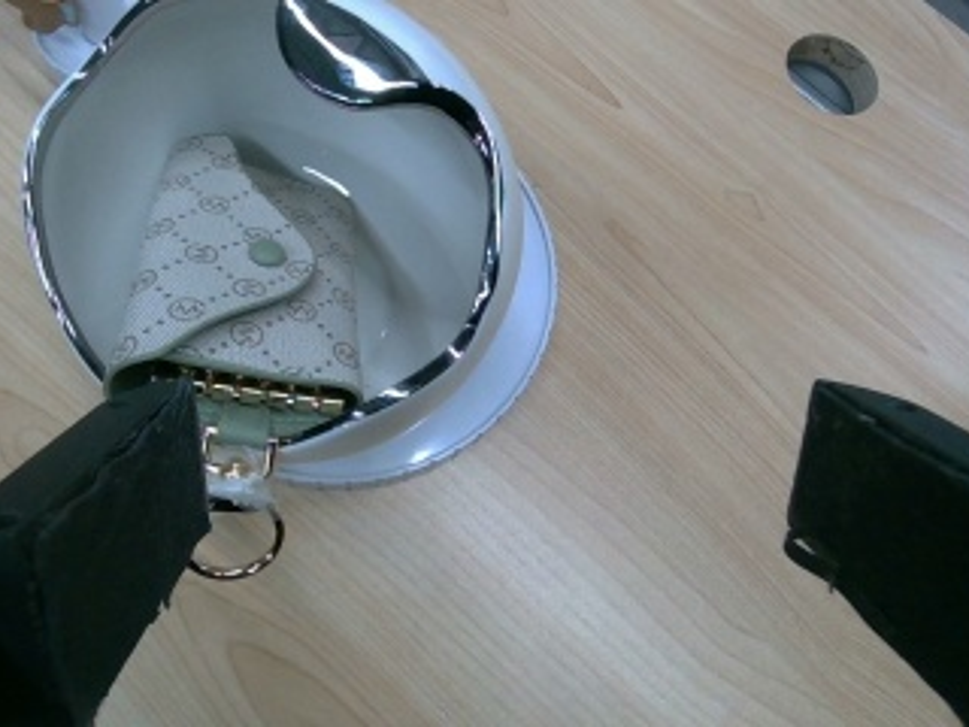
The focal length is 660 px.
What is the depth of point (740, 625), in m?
0.246
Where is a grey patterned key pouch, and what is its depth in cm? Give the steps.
Position in the image: (243, 301)
Opposite edges: (131, 294), (356, 356)
Size in pixels = √((356 − 131)² + (356 − 294)²) = 233 px
Actual size ≈ 5.9 cm
Depth = focal length × actual size ÷ size in pixels = 660 × 5.9 ÷ 233 = 16.7 cm
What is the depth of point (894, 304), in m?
0.299
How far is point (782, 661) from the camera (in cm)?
24.4
